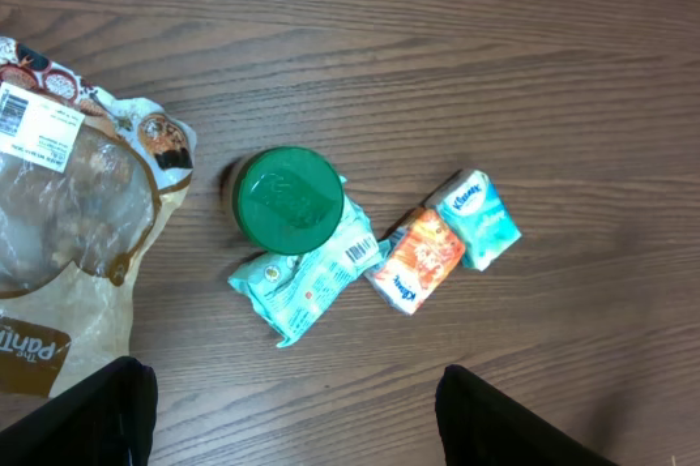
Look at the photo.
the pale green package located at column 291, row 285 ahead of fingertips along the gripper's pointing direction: 18.9 cm
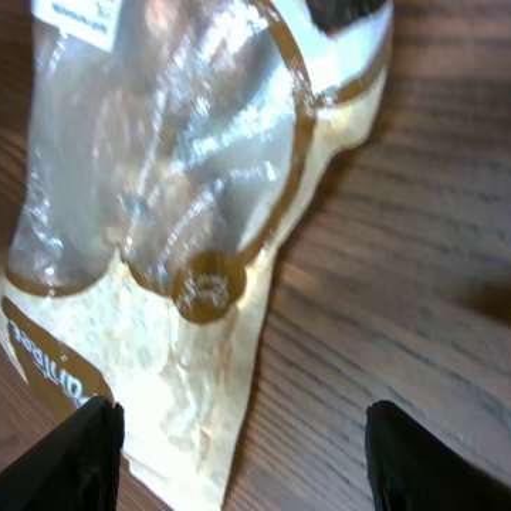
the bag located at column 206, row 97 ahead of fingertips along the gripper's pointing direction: 5.8 cm
